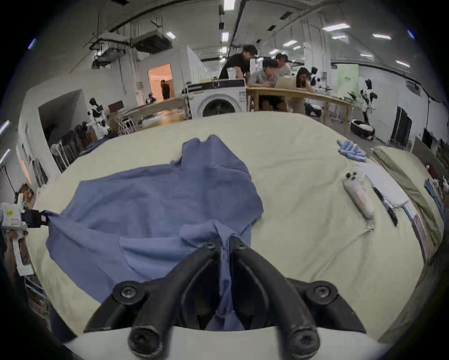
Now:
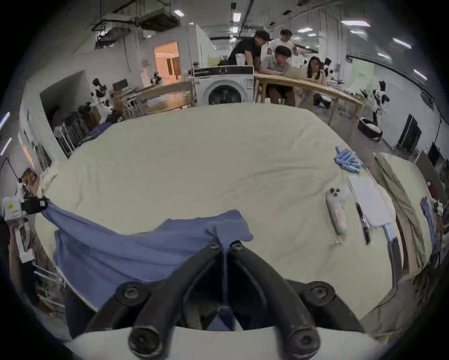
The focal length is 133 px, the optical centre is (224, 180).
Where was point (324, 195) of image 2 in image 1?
[340, 182]
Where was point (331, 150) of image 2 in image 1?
[333, 143]
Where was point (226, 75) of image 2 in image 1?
[219, 89]
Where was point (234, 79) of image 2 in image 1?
[227, 92]
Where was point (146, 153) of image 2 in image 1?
[140, 159]
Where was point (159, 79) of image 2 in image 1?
[154, 99]
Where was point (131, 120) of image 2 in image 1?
[126, 135]
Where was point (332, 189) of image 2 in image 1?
[348, 174]
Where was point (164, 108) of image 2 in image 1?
[159, 125]
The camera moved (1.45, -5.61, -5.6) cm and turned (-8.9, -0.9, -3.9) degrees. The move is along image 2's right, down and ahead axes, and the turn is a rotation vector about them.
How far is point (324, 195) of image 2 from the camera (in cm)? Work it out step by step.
Match in image 1: (340, 182)
Lens distortion: too large to triangulate
Estimated depth ≈ 30.0 cm
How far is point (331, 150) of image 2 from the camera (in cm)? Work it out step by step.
Match in image 1: (333, 143)
Lens distortion: too large to triangulate
Estimated depth ≈ 44.5 cm
